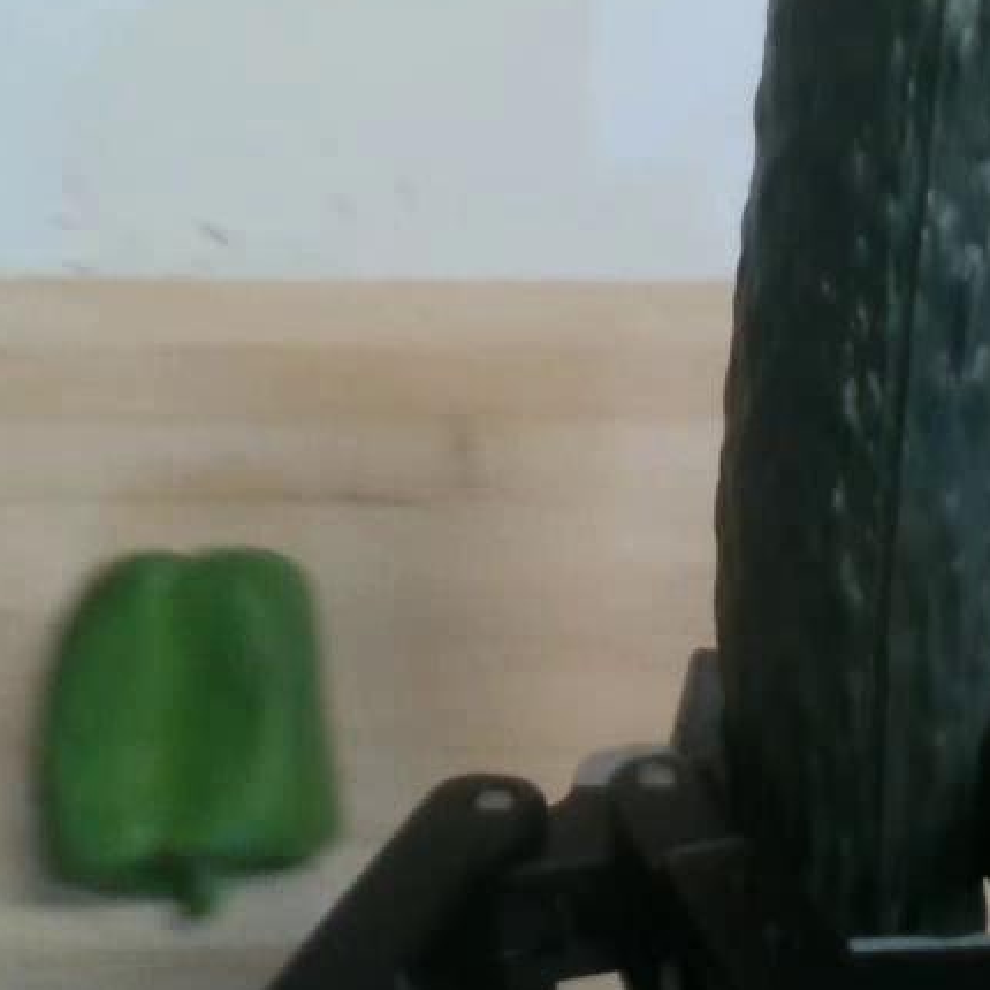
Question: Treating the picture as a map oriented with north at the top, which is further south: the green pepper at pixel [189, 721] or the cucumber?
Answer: The green pepper.

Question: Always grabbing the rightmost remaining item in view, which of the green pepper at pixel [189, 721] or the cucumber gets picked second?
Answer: The green pepper.

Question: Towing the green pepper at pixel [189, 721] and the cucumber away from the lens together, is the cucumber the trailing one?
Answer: Yes.

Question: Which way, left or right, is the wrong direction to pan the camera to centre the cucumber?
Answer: Left.

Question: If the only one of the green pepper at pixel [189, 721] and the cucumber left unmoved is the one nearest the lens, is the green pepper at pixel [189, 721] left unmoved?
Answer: No.

